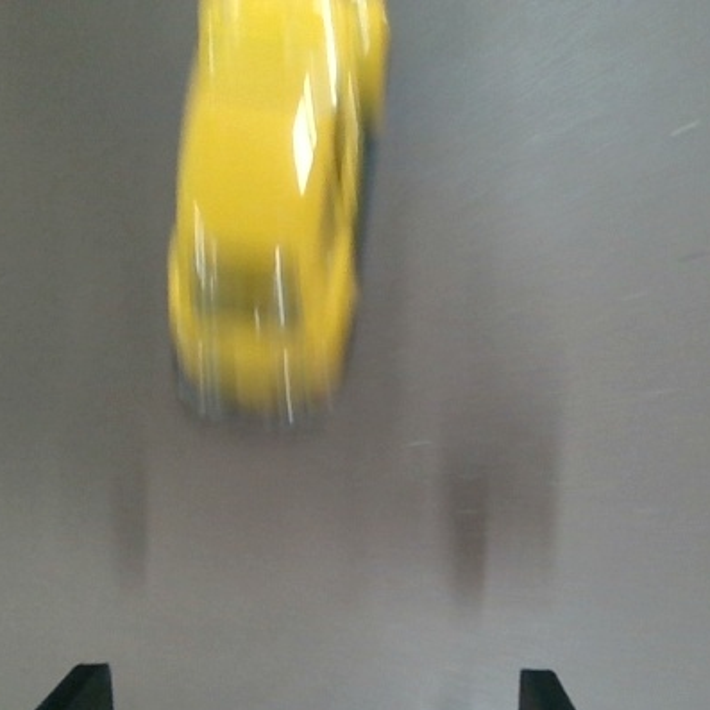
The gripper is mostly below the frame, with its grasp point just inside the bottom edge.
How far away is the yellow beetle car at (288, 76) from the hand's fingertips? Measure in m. around 0.13 m
